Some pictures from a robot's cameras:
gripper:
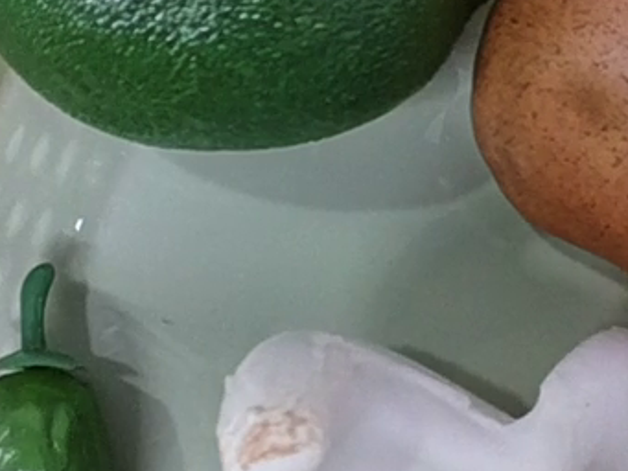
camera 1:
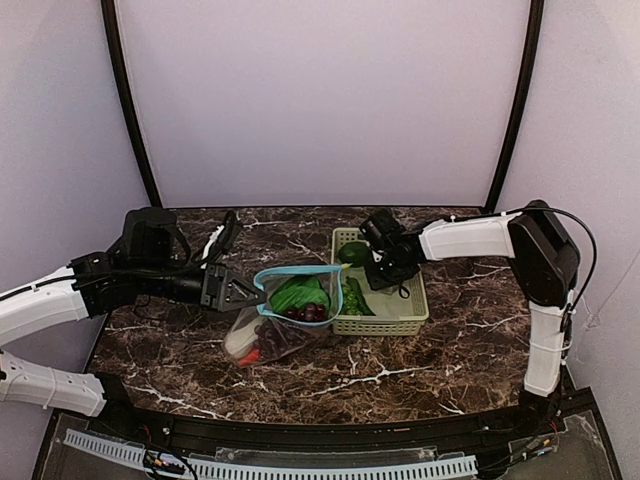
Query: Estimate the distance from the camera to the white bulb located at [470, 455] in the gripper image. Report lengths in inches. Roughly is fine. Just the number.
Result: 3
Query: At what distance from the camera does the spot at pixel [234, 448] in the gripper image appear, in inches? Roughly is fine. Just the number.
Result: 3
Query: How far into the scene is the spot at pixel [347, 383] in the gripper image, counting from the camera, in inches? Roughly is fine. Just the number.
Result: 3
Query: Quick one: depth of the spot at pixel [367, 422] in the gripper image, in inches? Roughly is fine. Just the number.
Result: 3
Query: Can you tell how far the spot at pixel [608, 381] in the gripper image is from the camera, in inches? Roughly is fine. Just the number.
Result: 4
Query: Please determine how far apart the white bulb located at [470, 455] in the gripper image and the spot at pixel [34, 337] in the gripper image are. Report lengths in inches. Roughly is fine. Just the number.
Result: 3
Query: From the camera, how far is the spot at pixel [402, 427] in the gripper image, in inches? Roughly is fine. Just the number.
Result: 3
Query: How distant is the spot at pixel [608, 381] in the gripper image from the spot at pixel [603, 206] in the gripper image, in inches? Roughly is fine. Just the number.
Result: 1
